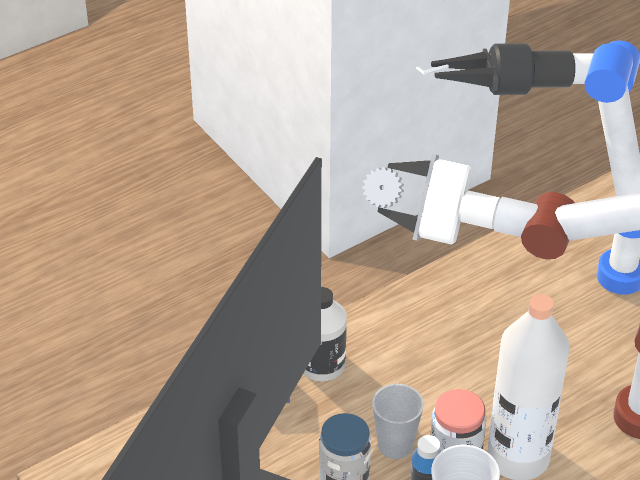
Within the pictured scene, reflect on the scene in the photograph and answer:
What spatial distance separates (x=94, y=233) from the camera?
347.2 centimetres

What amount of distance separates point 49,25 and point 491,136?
47.66 inches

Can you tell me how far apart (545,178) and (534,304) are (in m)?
1.713

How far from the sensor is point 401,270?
3392mm

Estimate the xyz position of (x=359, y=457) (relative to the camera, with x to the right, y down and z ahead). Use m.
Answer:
(0.052, 0.287, 2.036)

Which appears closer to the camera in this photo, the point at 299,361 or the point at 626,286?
the point at 299,361

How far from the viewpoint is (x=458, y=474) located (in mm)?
2069

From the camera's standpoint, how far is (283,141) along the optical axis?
3.364m

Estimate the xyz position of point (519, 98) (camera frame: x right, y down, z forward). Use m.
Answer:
(0.494, -0.350, 3.817)

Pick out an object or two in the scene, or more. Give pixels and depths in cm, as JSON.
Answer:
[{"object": "gear", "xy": [389, 187], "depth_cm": 207.0}]

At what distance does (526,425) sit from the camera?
2035 mm

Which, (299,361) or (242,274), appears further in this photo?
(299,361)

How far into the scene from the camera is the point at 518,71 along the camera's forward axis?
220.4 cm

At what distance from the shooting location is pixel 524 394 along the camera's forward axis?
1.993 metres

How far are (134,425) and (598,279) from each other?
749 millimetres

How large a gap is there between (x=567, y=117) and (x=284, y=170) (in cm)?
77.9

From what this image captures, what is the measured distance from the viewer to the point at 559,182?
3598mm

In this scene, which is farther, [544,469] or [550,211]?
[544,469]
